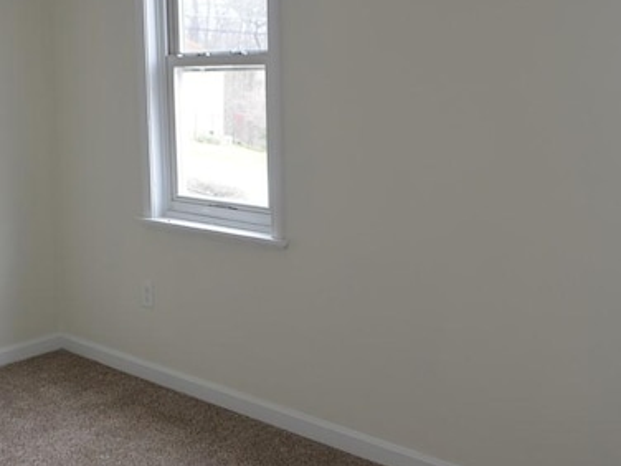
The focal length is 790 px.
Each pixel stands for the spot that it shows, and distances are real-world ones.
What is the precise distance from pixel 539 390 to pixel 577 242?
0.49 metres

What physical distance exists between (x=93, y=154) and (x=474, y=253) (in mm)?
2069

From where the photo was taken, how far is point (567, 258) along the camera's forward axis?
93.4 inches

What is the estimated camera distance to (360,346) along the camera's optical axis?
2.91 m

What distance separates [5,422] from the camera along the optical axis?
3.27m

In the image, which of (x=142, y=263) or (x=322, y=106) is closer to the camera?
(x=322, y=106)

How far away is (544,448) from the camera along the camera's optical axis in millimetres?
2517

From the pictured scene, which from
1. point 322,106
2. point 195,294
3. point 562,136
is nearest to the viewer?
point 562,136

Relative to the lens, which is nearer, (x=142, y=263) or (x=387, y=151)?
(x=387, y=151)

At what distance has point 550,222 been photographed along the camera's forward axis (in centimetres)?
238

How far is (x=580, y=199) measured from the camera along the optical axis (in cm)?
232

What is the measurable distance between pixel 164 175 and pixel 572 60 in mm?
1946

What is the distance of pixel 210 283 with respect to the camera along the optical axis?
11.1 feet

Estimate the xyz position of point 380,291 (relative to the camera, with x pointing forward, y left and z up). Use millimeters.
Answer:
(2811, -247, -207)

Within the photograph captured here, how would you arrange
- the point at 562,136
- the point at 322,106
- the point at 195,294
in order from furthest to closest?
the point at 195,294, the point at 322,106, the point at 562,136

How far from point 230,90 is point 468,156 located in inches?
46.6

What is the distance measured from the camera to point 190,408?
3391 millimetres

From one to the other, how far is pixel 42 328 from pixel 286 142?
75.0 inches

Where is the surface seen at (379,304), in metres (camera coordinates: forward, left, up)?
(2.82, -0.24, -0.25)

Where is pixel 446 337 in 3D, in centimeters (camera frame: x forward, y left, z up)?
(267, -45, -35)

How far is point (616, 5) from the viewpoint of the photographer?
2173mm

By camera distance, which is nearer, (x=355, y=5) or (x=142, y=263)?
(x=355, y=5)

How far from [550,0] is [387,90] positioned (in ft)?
2.00
